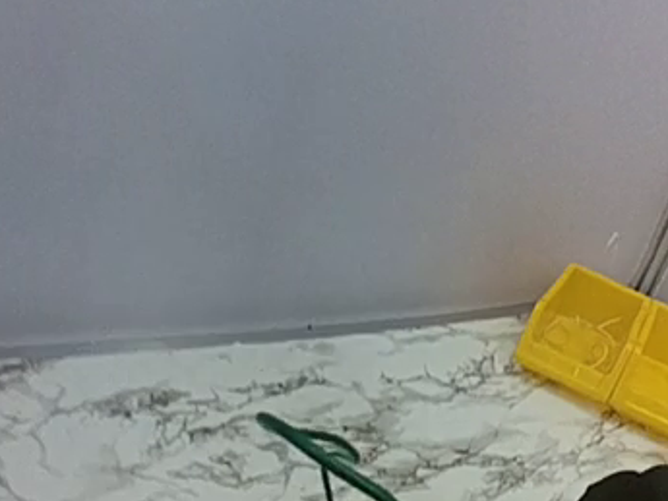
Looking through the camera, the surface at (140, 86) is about 53.8 cm away.
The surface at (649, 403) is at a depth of 64.3 cm.
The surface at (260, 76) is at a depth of 57.1 cm.
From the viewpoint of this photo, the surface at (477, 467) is 59.5 cm away.
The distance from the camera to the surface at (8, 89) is 49.7 cm.
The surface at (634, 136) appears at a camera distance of 77.7 cm.
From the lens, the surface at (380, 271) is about 74.9 cm away.
